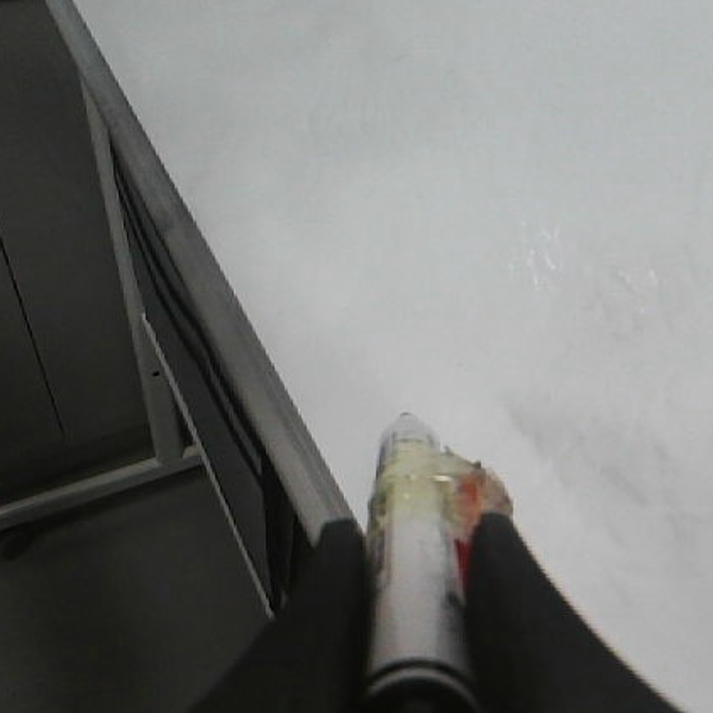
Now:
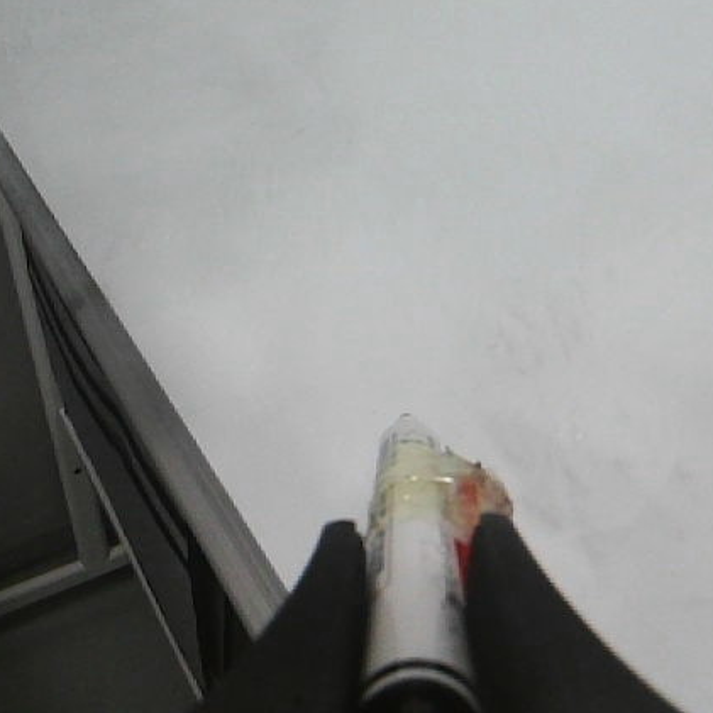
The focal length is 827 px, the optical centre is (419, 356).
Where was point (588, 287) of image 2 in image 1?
[694, 246]
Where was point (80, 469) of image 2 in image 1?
[159, 373]
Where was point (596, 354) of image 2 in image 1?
[698, 320]
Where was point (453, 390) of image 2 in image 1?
[540, 344]
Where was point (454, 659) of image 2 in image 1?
moved
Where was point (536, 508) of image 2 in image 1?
[619, 473]
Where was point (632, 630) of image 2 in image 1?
[712, 607]
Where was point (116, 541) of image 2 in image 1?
[190, 442]
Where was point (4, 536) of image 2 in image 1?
[86, 429]
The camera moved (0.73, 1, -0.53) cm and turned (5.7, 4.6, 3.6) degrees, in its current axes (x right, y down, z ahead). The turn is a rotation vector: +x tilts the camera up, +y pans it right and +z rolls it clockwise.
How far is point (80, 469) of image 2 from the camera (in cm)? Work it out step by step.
Match in image 1: (159, 373)
Lens distortion: small
Without the rotation = (159, 373) rotated by (-5.7, -4.6, -3.6) degrees = (86, 477)
Disparity in y = 477 − 469 = 8 px, too small to triangulate
Depth ≈ 110.8 cm
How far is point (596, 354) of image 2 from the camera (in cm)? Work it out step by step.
Match in image 1: (698, 320)
Lens distortion: small
Without the rotation = (698, 320) rotated by (-5.7, -4.6, -3.6) degrees = (626, 387)
Disparity in y = 387 − 354 = 33 px
Pixels from centre = 387 − 356 = 31 px
Depth = (focal length × move down − pixels from centre × move ahead) / disparity = (827 × 1 − 31 × (-0.53)) / 33 = (827 − (-16.43)) / 33 = 843.43 / 33 = 25.6 cm
